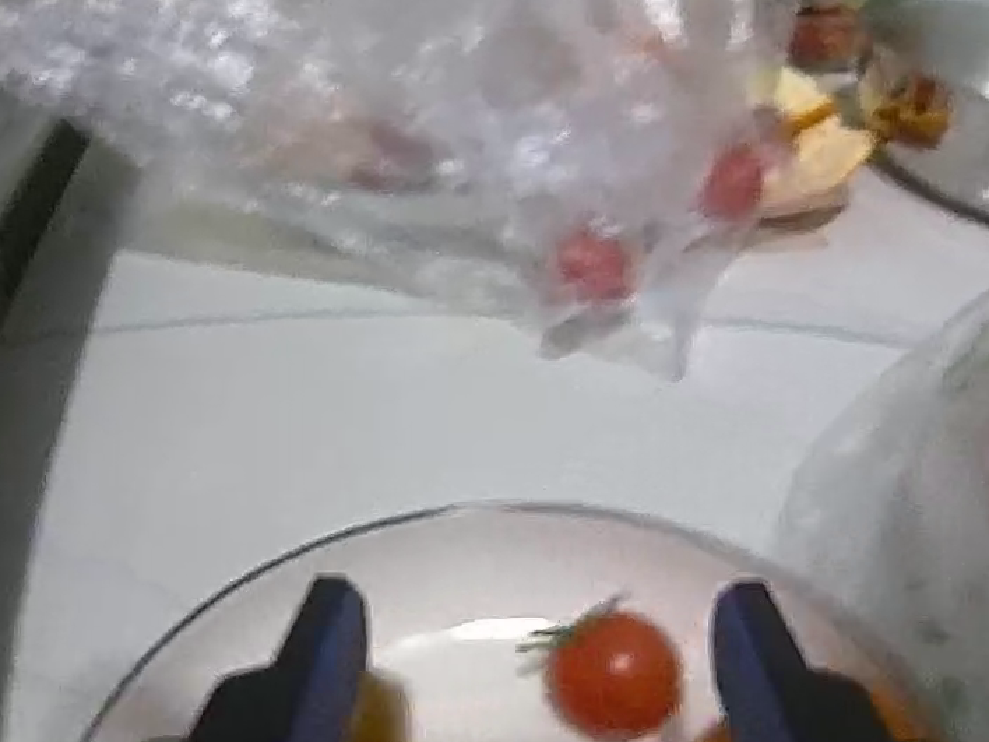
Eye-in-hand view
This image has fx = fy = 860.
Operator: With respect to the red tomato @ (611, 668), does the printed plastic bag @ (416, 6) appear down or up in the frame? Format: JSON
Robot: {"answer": "up"}
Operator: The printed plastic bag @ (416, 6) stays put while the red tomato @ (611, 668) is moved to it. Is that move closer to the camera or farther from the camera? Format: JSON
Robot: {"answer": "farther"}
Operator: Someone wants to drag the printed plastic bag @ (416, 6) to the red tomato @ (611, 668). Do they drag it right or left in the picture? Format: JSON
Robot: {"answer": "right"}
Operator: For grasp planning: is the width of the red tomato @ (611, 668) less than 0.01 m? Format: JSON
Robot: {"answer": false}
